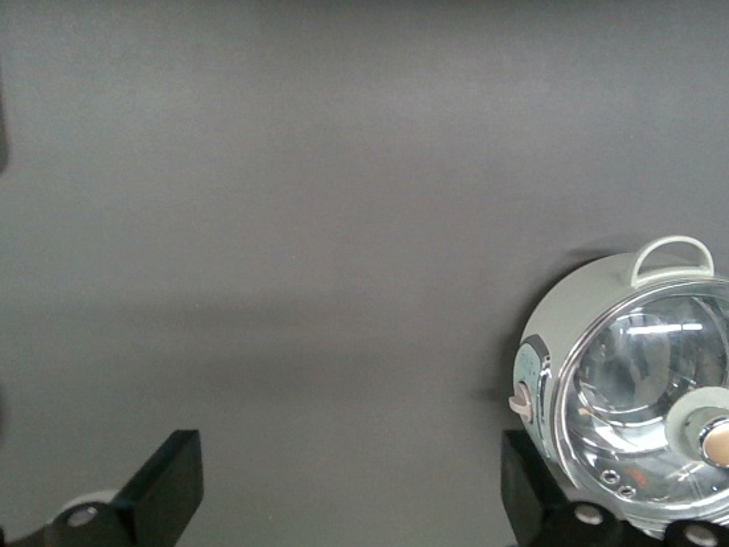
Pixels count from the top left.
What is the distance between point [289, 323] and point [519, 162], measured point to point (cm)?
30.8 cm.
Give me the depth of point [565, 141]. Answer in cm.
53.3 cm.
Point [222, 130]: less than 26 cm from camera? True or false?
False.
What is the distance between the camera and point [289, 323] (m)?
0.584 m.
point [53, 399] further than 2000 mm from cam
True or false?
False.
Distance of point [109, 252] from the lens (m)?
0.573 m.
